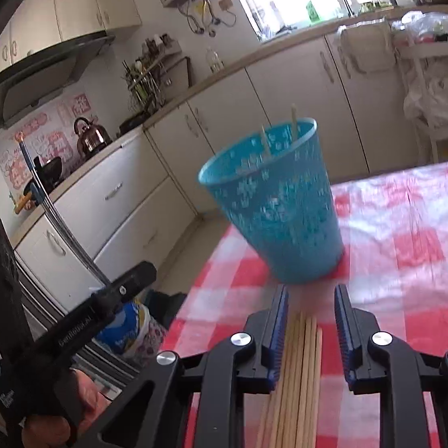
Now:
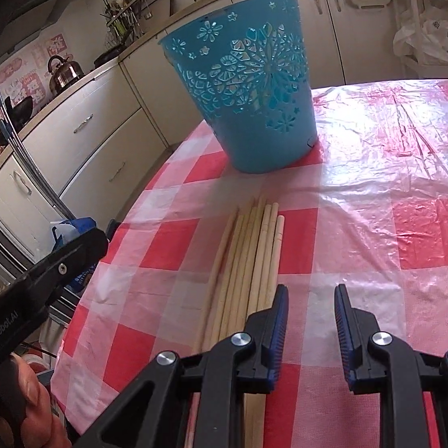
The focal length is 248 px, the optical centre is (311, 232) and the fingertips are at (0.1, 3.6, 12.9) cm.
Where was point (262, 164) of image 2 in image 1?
[298, 277]
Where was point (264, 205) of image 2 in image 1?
[305, 319]
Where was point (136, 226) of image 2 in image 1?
[191, 322]
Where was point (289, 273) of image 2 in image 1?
[327, 374]
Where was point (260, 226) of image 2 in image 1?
[303, 339]
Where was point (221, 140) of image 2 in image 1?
[258, 251]
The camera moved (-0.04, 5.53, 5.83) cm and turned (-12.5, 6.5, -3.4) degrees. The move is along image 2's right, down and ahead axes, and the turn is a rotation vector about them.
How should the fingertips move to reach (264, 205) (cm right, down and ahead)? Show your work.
In image 1: (305, 319)
Lens distortion: too large to triangulate
Estimated depth ≈ 20.3 cm
Right of the camera = (x - centre x) * depth / focal length = (264 - 311) * 20.3 / 248 = -3.8 cm
Down from the camera = (y - centre y) * depth / focal length = (205 - 232) * 20.3 / 248 = -2.2 cm
Offset = (right, down, depth) - fingertips = (-3.8, -2.2, 20.3) - (0.1, 3.6, 12.9) = (-3.9, -5.8, 7.4) cm
If I closed now, would that point be between the fingertips? no
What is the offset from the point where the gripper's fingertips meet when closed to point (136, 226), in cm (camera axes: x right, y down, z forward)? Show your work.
In image 1: (191, 322)
Lens distortion: too large to triangulate
Estimated depth ≈ 23.1 cm
Right of the camera ≈ -20.1 cm
Down from the camera ≈ -0.7 cm
Offset = (right, down, depth) - fingertips = (-20.1, -0.7, 23.1) - (0.1, 3.6, 12.9) = (-20.2, -4.3, 10.2) cm
If I closed now, would that point be between the fingertips? no
